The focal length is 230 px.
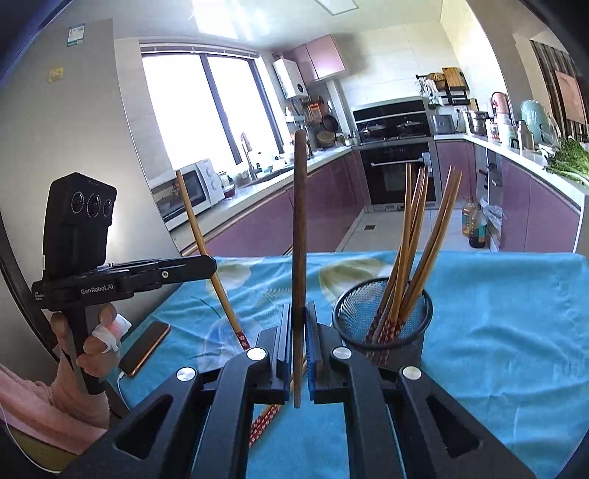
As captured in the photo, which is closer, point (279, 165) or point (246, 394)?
point (246, 394)

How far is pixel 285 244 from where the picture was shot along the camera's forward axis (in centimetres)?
123.8

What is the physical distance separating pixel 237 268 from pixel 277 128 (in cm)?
223.3

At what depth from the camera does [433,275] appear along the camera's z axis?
0.308m

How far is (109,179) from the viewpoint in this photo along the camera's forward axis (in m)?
0.426

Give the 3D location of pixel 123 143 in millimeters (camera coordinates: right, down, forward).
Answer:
(-491, -316, 443)

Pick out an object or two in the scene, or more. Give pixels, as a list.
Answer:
- mesh holder (383, 313)
- table (497, 313)

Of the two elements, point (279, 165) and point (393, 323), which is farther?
point (279, 165)

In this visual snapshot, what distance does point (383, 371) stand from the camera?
0.234ft

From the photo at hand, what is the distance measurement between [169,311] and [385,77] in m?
3.031

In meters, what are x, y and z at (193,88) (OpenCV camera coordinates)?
(-0.846, -1.372, 1.346)

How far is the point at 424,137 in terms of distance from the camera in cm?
174.3

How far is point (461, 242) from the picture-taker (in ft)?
4.823

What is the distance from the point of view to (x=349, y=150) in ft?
7.067

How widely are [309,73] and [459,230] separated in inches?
94.85

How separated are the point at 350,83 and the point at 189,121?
2.054 metres

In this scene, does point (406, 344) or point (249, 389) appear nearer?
point (249, 389)

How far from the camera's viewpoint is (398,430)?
0.169ft
